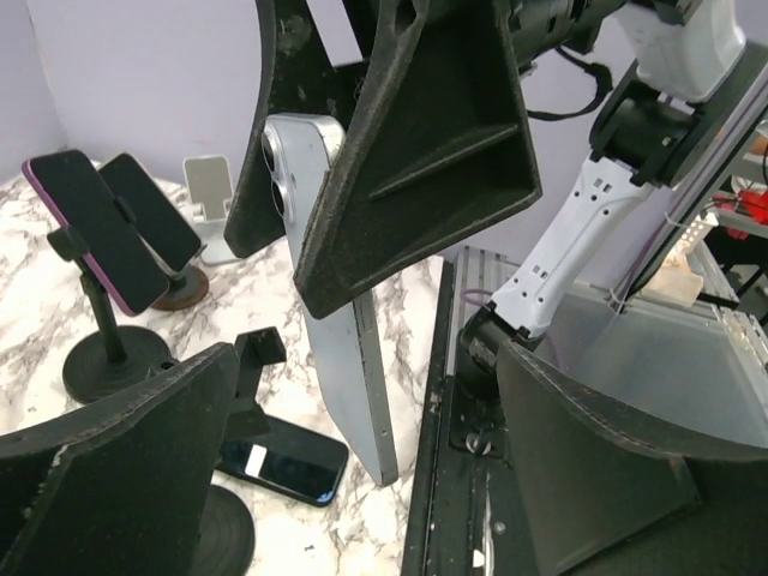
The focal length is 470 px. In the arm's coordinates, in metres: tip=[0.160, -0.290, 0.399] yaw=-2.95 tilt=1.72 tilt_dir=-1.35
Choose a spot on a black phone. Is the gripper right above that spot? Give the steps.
Black phone: pixel (292, 461)
Where the gripper would land: (358, 389)
Error right in the image ≈ -0.029 m
Error up in the image ≈ 0.159 m (measured in the arm's xy plane; from this camera angle, the point appears below the landing spot)
Image right, in the arm's axes = (cos(yaw), sin(yaw)) = (cos(-2.95), sin(-2.95)) = (-0.982, -0.190)
Image up, in the arm's axes = (-sin(yaw), cos(yaw)) = (0.190, -0.982)
Move = error right × image right + error up × image up = -0.029 × (-0.982, -0.190) + 0.159 × (0.190, -0.982) = (0.059, -0.151) m
New position = tip + move = (0.160, -0.290) + (0.059, -0.151) = (0.219, -0.441) m
Length of the move = √(0.059² + (-0.151)²) = 0.162 m
Lined up (within 0.02 m)? 0.162 ≥ 0.02, so no
